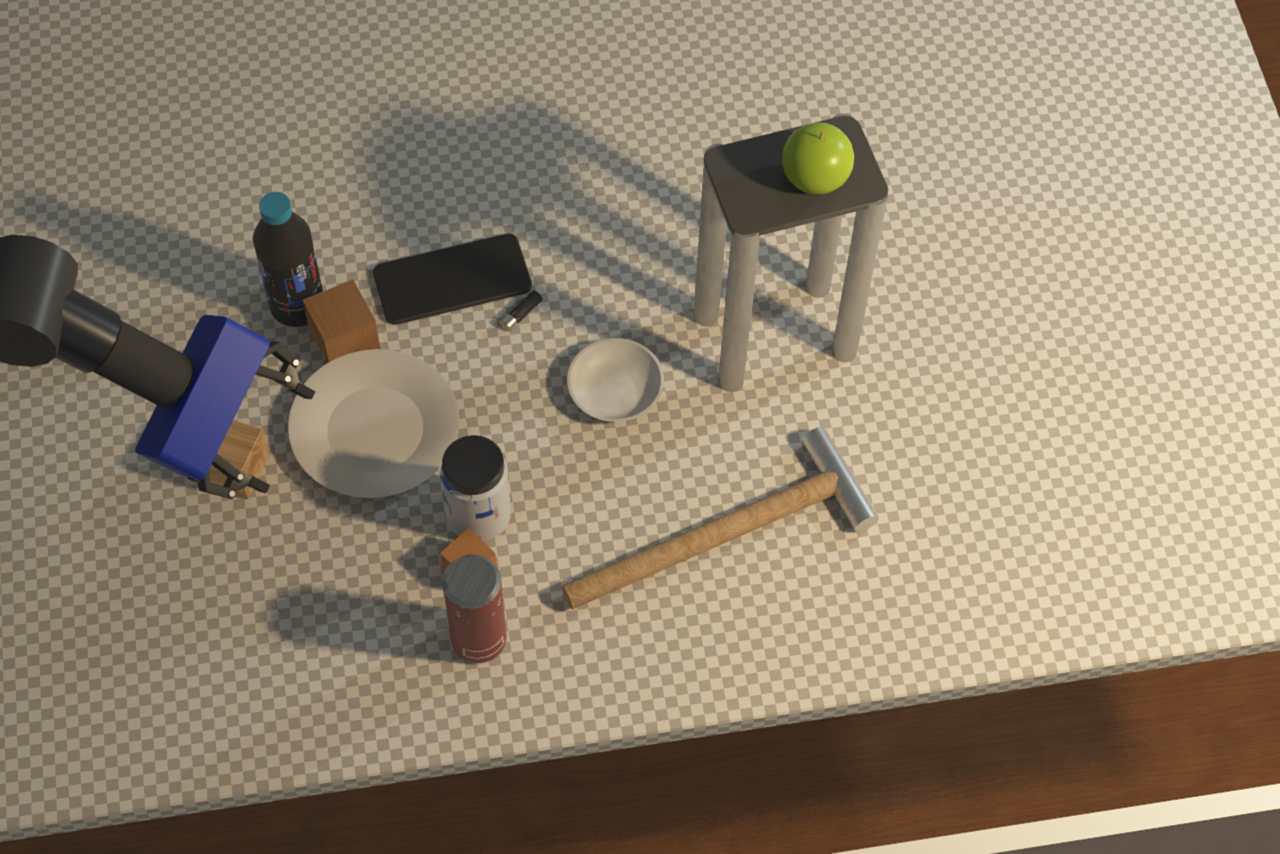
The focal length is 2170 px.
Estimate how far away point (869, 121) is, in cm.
236.6
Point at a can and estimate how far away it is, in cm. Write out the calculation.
Position in the image: (475, 608)
Opposite edges: (447, 612), (503, 604)
Size in pixels = sqrt((503 - 447)**2 + (612 - 604)**2) = 57 px
True size ~ 5.1 cm
Depth = focal length * true size / size in pixels = 2170 * 5.1 / 57 = 194.2 cm
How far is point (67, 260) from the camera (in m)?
1.654
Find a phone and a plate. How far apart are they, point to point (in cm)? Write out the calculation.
Phone: pixel (452, 278), depth ~ 224.9 cm
Plate: pixel (374, 423), depth ~ 216.9 cm
Difference across the image ~ 16.6 cm
Depth difference = 224.9 - 216.9 = 8.0 cm
Total distance = sqrt(difference across the image**2 + depth difference**2) = sqrt(16.6**2 + 8.0**2) = 18.4 cm
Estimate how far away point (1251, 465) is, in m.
2.164
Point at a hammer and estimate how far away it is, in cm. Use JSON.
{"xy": [738, 523], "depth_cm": 209.7}
